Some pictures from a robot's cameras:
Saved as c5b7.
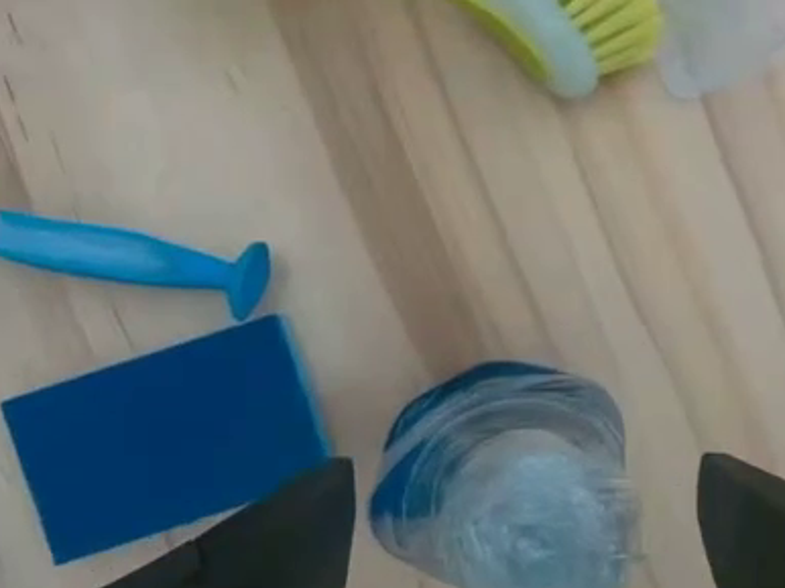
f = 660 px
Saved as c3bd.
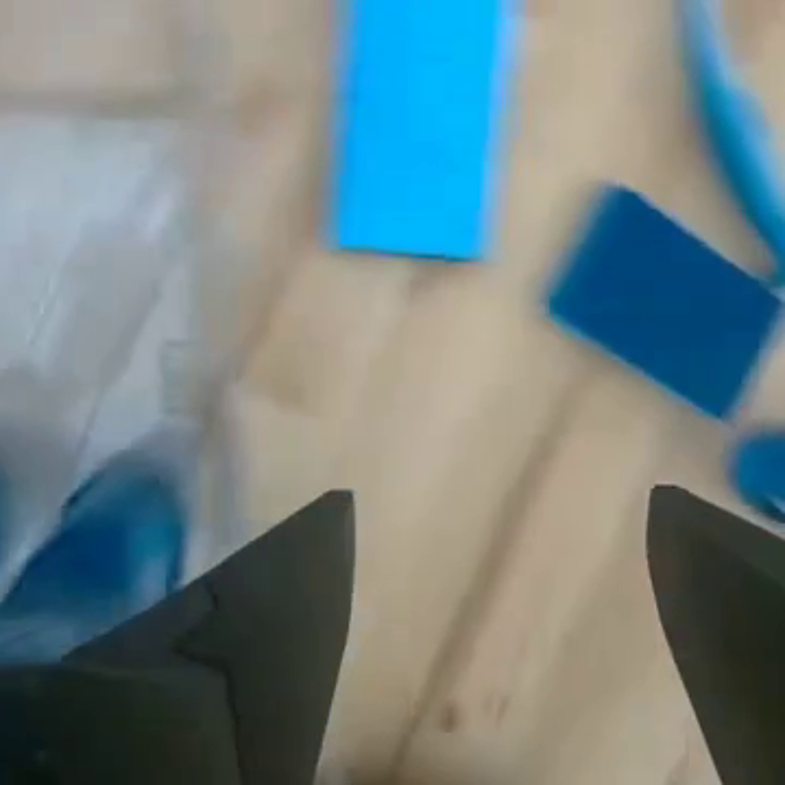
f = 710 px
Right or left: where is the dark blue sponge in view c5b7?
Left
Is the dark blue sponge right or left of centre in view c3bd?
Right
